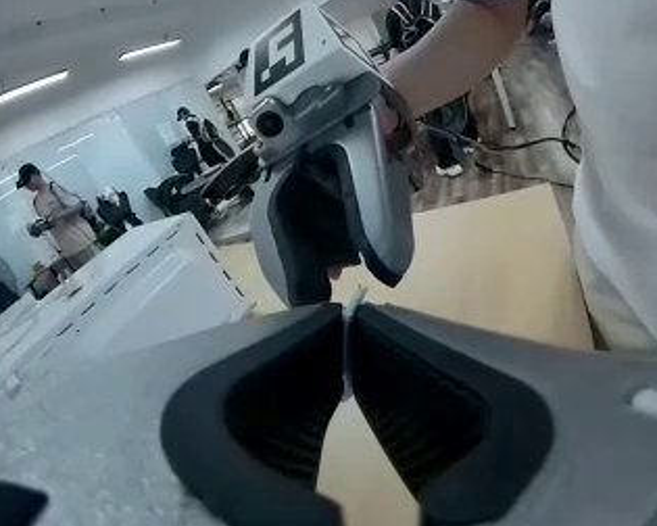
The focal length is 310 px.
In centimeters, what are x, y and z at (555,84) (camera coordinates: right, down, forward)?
(226.9, -157.5, 226.8)

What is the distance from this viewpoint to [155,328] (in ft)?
1.60

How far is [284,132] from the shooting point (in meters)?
0.18

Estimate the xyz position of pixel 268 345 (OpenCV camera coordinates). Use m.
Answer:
(-0.016, 0.022, 0.086)

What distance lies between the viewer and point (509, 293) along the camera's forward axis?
1.368 ft

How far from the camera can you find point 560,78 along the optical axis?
2311 millimetres

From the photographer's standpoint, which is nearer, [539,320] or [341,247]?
[341,247]

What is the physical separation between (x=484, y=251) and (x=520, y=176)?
1.62 meters

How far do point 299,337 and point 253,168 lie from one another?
1.31 m

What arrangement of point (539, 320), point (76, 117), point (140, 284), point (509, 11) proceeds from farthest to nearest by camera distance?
point (76, 117) > point (140, 284) > point (539, 320) > point (509, 11)

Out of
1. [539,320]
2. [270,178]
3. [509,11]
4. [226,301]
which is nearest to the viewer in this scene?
[270,178]

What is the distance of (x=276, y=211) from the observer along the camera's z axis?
0.610 feet

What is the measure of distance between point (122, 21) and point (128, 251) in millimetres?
5987

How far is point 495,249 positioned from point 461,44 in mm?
341

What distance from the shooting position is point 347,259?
0.697 feet

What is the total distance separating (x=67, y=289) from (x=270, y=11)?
5.65 m

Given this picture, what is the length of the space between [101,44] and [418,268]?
6.14 meters

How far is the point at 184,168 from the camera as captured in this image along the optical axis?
4.56 m

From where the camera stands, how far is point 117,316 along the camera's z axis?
450mm

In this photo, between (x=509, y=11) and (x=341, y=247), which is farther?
(x=509, y=11)

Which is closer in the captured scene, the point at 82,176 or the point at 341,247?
the point at 341,247

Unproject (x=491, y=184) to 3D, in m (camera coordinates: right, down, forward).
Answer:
(1.056, -0.452, 1.841)

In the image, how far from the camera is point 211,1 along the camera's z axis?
13.721 ft
